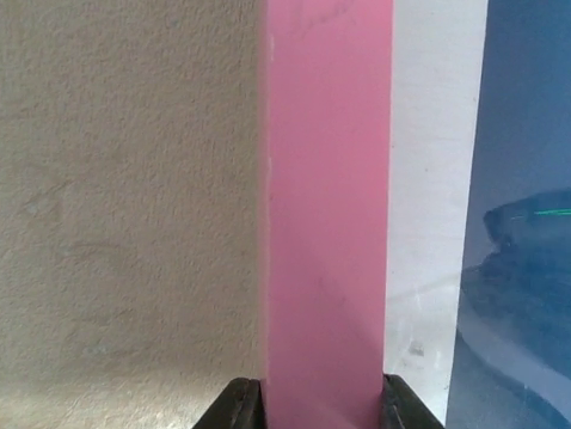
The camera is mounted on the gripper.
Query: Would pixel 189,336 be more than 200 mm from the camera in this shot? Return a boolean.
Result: false
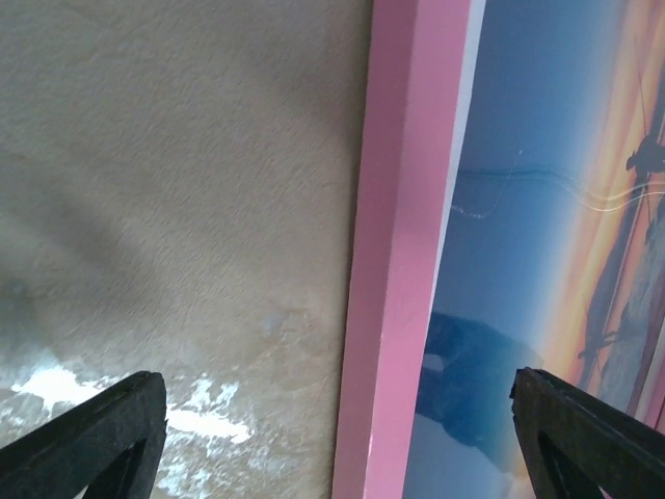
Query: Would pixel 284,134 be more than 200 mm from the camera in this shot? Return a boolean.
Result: false
